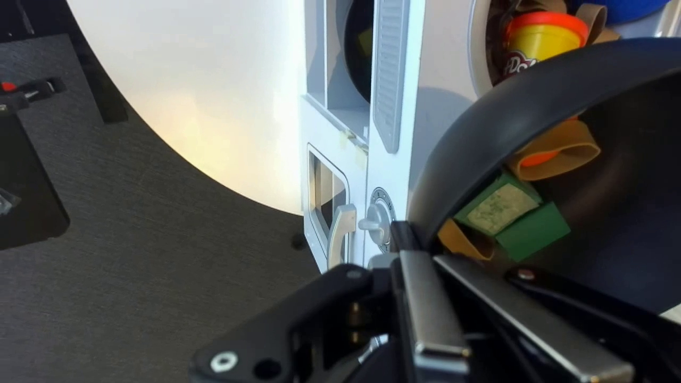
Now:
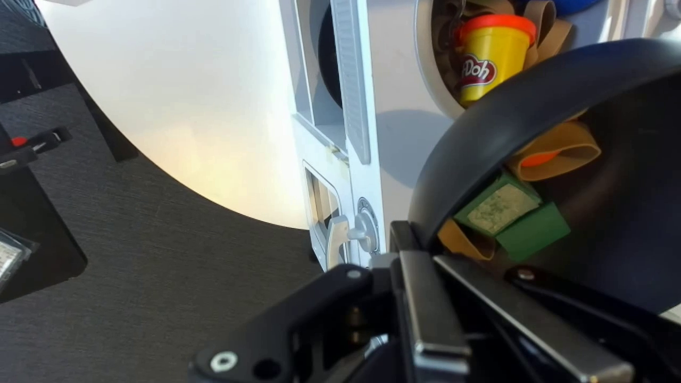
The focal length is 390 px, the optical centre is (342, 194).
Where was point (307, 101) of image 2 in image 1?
[322, 83]
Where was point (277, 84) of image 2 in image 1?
[289, 62]
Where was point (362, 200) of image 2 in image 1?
[378, 190]
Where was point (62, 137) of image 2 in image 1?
[56, 88]
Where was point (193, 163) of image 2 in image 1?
[192, 133]
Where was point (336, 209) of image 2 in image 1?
[341, 198]
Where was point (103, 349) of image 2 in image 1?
[69, 315]
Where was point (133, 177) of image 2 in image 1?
[119, 142]
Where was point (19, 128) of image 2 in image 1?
[3, 75]
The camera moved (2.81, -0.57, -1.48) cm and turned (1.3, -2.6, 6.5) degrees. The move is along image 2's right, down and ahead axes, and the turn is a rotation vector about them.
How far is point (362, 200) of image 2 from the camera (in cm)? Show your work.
Same point in image 1: (378, 190)
Lens distortion: small
With the camera's turn undone = (378, 190) rotated by (-1.3, 2.6, -6.5) degrees = (396, 194)
Disparity in x = 396 − 362 = 34 px
Pixels from centre = 396 − 342 = 54 px
Depth = (focal length × move right − pixels from centre × move ahead) / disparity = (390 × 2.81 − 54 × (-1.48)) / 34 = (1095.9 − (-79.92)) / 34 = 1175.82 / 34 = 34.6 cm
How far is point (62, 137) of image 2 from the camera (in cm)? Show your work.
Same point in image 1: (56, 88)
Lens distortion: small
With the camera's turn undone = (56, 88) rotated by (-1.3, 2.6, -6.5) degrees = (74, 131)
Disparity in x = 74 − 62 = 12 px
Pixels from centre = 74 − 342 = -268 px
Depth = (focal length × move right − pixels from centre × move ahead) / disparity = (390 × 2.81 − (-268) × (-1.48)) / 12 = (1095.9 − 396.64) / 12 = 699.26 / 12 = 58.3 cm
